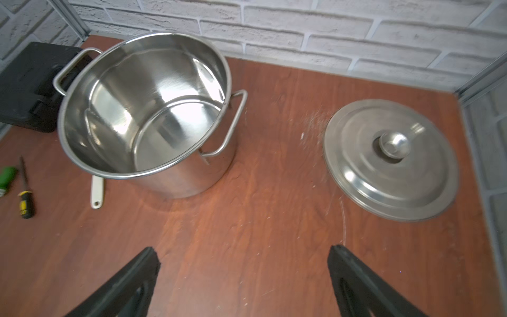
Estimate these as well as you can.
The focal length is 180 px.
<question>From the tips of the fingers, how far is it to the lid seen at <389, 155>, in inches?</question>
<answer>15.4 in</answer>
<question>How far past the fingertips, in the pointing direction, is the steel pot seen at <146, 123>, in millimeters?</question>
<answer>360 mm</answer>
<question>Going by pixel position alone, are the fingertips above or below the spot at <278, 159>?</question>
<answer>below</answer>
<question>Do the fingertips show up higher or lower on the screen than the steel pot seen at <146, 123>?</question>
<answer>lower</answer>
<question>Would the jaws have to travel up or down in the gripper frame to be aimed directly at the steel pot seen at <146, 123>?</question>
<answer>down</answer>
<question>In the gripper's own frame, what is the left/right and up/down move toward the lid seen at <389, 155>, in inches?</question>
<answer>right 11.3 in / down 2.7 in</answer>
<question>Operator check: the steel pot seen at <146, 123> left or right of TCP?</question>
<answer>left</answer>
